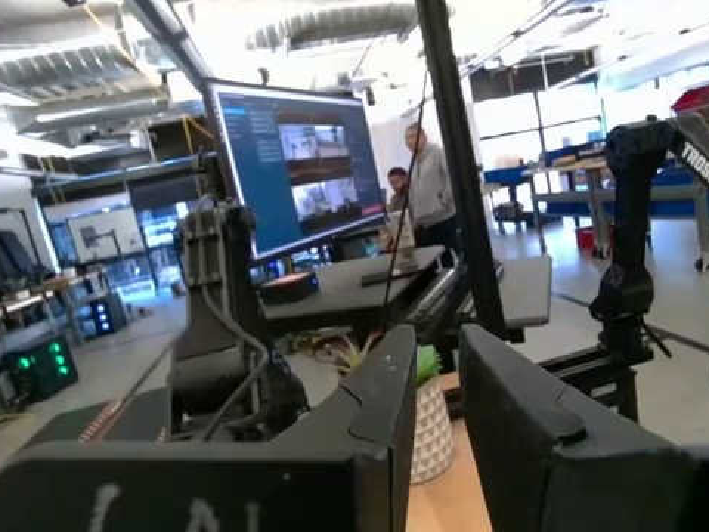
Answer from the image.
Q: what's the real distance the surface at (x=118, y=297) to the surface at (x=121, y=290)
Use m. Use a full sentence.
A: In the real scene, the surface at (x=118, y=297) and the surface at (x=121, y=290) are separated by 0.098 metres, point to point.
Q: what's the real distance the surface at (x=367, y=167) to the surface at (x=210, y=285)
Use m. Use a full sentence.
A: In the real scene, the surface at (x=367, y=167) and the surface at (x=210, y=285) are separated by 1.153 metres, point to point.
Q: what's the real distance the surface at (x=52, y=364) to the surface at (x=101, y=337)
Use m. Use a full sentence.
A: In the real scene, the surface at (x=52, y=364) and the surface at (x=101, y=337) are separated by 1.405 metres, point to point.
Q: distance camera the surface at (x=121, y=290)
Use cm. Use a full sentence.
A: The camera is separated from the surface at (x=121, y=290) by 563.5 centimetres.
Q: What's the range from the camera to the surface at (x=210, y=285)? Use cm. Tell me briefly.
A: The surface at (x=210, y=285) sits 48.6 centimetres from the camera.
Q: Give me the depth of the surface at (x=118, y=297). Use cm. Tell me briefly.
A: The surface at (x=118, y=297) sits 557.9 centimetres from the camera.
